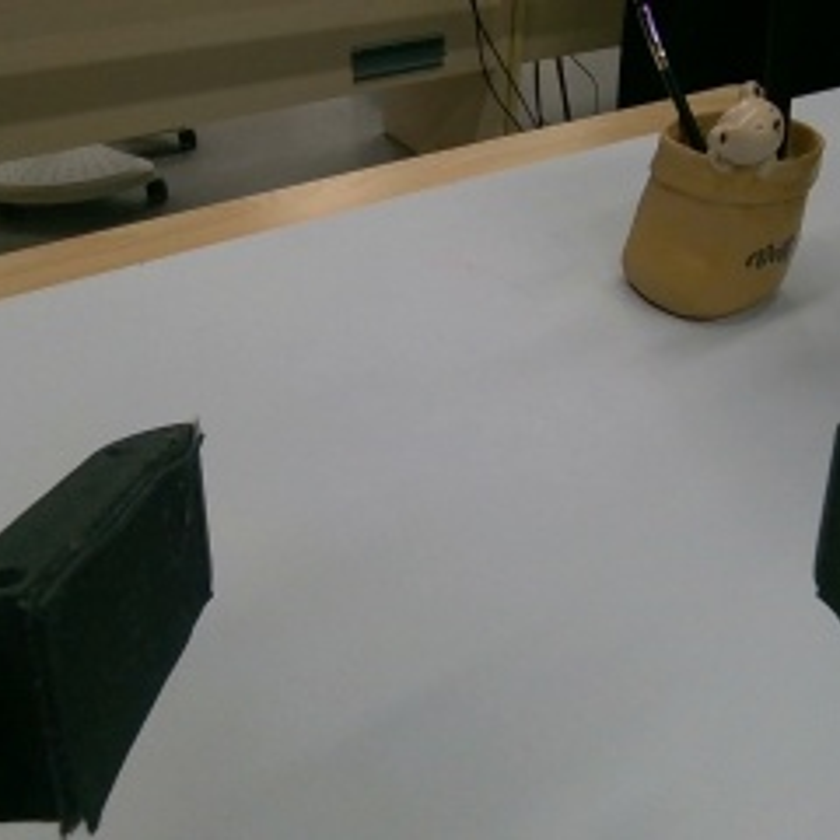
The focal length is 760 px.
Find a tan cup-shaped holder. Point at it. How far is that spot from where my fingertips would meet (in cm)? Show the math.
Where the fingertips would meet: pixel (499, 469), depth ≈ 11.4 cm
Tan cup-shaped holder: pixel (715, 232), depth ≈ 34.2 cm
Ahead = object depth − fingertip depth = 34.2 − 11.4 = 22.8 cm
Right of the fingertips ≈ 11.7 cm
Down from the fingertips ≈ -9.1 cm
Distance = √(ahead² + right² + down²) = √(22.8² + 11.7² + (-9.1)²) = 27.2 cm
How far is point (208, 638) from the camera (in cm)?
23.5
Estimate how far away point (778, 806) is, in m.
0.196
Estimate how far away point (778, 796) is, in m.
0.198
